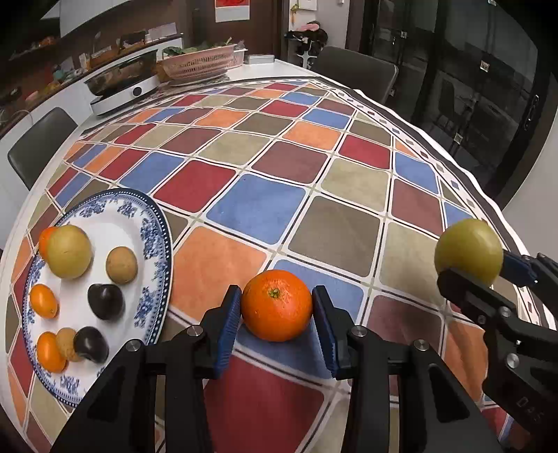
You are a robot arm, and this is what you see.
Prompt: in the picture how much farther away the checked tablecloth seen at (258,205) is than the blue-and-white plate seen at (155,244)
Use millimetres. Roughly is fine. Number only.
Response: 39

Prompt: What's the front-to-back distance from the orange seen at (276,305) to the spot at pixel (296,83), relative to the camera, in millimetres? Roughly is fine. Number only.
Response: 347

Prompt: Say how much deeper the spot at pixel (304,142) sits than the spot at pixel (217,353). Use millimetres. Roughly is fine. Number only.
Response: 183

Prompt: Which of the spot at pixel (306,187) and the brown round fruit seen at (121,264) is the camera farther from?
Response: spot at pixel (306,187)

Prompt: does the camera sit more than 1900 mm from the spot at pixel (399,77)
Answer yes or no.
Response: no

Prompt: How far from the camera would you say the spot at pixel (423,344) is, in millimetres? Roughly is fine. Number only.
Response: 61

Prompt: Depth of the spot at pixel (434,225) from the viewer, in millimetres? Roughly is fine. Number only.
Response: 178

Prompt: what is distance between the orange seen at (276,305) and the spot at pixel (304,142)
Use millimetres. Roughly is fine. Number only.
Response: 216

